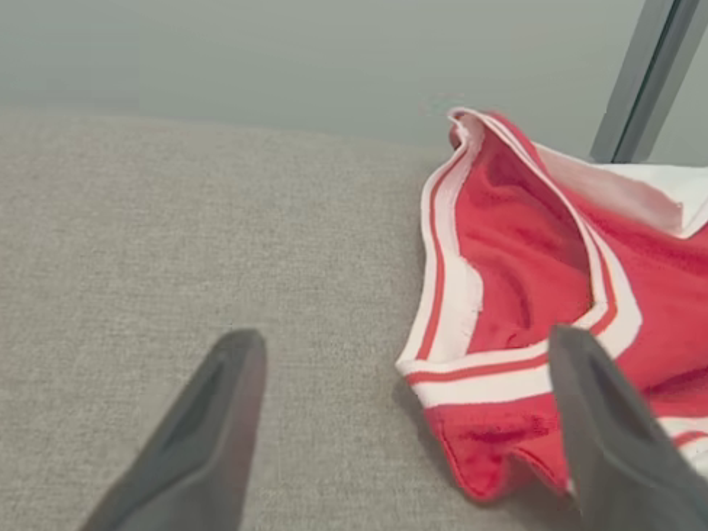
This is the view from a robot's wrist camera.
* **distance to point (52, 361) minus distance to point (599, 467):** 13 centimeters
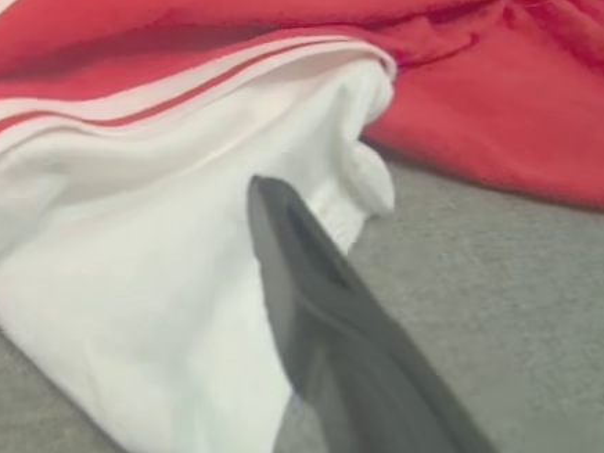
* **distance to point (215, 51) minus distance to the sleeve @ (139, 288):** 5 centimeters
